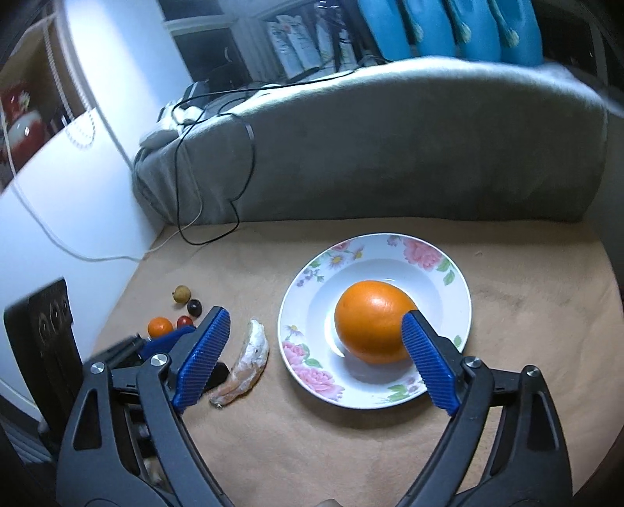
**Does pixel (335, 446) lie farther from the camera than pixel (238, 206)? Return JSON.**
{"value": false}

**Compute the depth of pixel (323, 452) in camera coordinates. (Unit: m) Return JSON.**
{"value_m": 0.146}

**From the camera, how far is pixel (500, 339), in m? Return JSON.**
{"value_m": 0.157}

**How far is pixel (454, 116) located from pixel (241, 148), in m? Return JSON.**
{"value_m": 0.268}

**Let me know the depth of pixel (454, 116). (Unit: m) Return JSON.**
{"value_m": 0.182}

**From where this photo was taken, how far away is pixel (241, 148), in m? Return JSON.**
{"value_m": 0.304}

